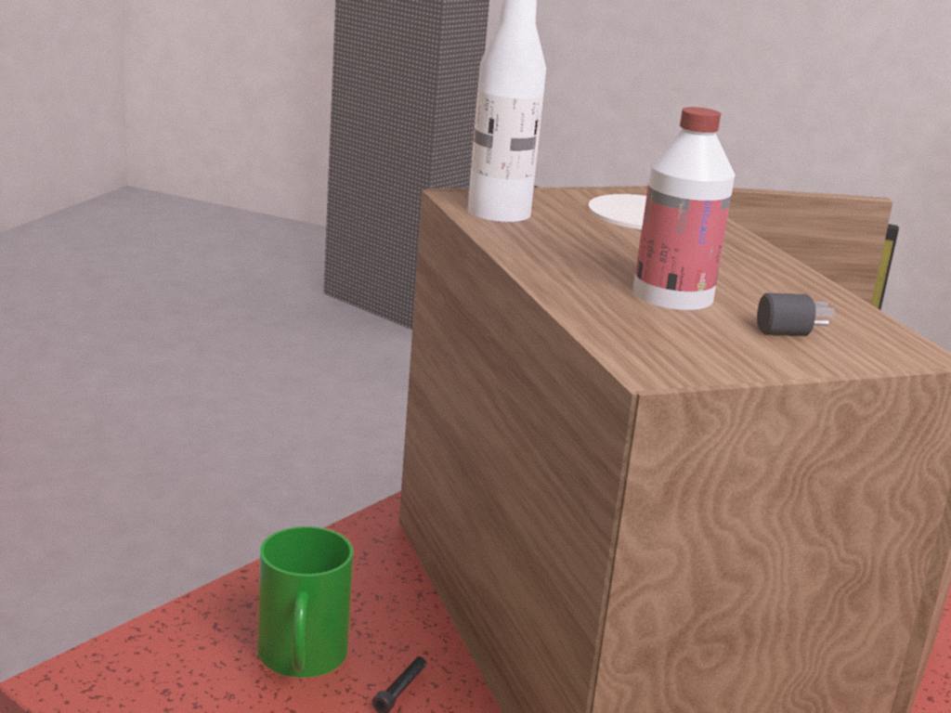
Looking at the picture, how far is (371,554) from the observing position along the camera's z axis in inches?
52.67

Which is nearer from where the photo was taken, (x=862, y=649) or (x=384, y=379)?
(x=862, y=649)

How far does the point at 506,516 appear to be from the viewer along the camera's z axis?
3.553 ft

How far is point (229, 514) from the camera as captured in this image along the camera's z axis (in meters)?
2.99

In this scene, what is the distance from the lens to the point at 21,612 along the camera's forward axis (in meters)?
2.58

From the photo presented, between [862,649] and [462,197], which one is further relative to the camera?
[462,197]

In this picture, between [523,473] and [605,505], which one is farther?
[523,473]

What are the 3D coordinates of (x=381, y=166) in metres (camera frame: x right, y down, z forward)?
(-0.299, -0.603, 4.040)

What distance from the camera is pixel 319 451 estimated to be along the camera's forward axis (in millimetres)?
3318

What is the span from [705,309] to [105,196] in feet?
14.91

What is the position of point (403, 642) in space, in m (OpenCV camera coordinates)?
(-0.068, 0.270, 1.202)

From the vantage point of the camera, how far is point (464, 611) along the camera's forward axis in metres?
1.20

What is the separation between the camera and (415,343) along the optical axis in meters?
1.30

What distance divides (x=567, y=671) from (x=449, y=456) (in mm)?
299

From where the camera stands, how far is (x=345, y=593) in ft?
3.73

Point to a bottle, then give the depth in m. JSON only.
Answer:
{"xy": [684, 216], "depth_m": 0.975}

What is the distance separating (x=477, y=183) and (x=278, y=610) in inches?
16.77

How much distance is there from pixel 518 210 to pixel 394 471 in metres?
2.13

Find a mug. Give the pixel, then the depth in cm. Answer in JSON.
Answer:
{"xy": [305, 602], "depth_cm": 109.0}
